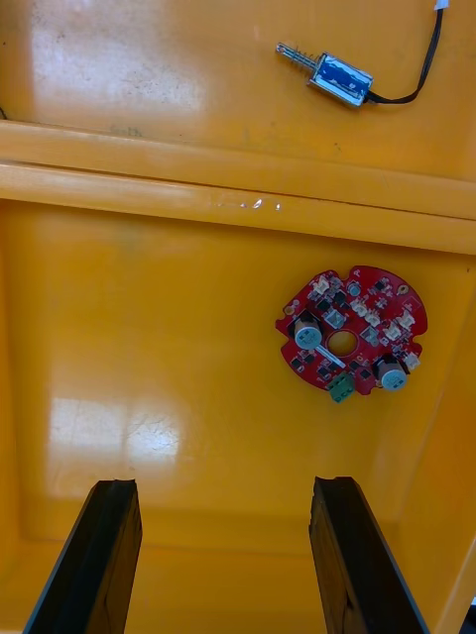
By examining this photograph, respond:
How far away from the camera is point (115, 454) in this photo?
28.9cm

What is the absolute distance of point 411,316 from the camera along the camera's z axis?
0.785 ft

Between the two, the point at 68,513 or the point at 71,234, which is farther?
the point at 68,513

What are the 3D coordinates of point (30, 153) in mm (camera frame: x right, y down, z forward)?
(-83, -64, 161)

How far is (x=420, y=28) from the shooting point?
204 mm

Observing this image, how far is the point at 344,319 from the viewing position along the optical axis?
0.244 metres

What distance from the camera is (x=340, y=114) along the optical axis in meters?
0.217

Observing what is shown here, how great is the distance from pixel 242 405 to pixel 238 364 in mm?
33

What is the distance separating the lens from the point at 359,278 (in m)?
0.232

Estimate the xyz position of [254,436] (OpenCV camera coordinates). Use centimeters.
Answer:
(1.9, 9.5, 28.5)

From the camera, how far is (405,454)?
29.3 cm

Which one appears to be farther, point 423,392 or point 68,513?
point 68,513

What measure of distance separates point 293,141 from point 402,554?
0.321 meters

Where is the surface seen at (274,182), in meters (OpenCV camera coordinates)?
(0.020, -0.053, 0.167)

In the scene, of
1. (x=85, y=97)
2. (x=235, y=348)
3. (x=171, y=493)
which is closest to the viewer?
(x=85, y=97)

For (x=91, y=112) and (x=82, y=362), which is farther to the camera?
(x=82, y=362)

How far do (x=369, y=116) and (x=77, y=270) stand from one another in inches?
7.66

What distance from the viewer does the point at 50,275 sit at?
244 mm

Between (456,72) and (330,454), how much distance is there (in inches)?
10.12

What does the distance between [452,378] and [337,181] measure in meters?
0.181

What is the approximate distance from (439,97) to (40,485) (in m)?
0.377

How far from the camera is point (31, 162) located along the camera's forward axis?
0.534ft

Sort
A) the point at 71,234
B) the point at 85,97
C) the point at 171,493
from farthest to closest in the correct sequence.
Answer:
the point at 171,493
the point at 71,234
the point at 85,97
